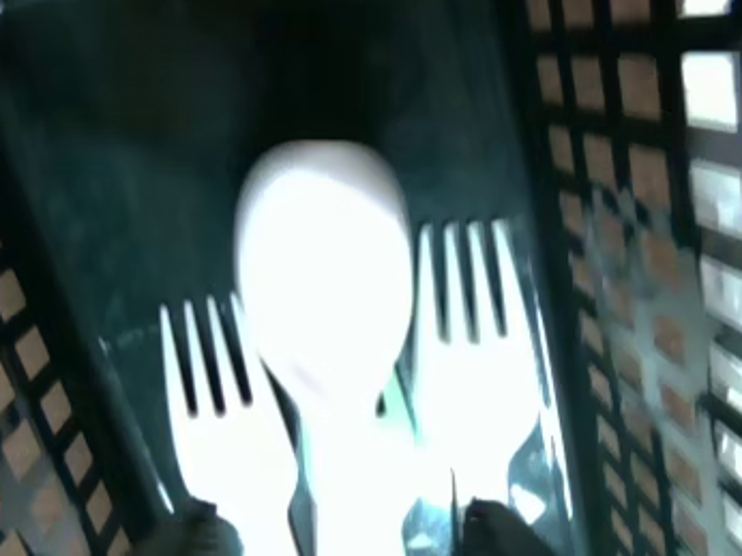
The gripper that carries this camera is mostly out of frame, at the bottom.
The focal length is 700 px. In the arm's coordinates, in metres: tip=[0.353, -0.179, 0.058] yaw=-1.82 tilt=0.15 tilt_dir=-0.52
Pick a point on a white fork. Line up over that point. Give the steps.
White fork: pixel (479, 387)
Where the gripper would land: (320, 400)
Error right in the picture ≈ 0.034 m
Error up in the picture ≈ -0.006 m
Picture right, in the arm's axes = (cos(yaw), sin(yaw)) = (cos(-1.82), sin(-1.82)) = (-0.247, -0.969)
Picture up, in the arm's axes = (-sin(yaw), cos(yaw)) = (0.969, -0.247)
Move = error right · picture right + error up · picture up = 0.034 · (-0.247, -0.969) + (-0.006) · (0.969, -0.247) = (-0.014, -0.031) m
New position = tip + move = (0.353, -0.179) + (-0.014, -0.031) = (0.339, -0.210) m
Length of the move = √((-0.014)² + (-0.031)²) = 0.034 m
Lined up before moving (within 0.02 m)? 0.034 ≥ 0.02, so no
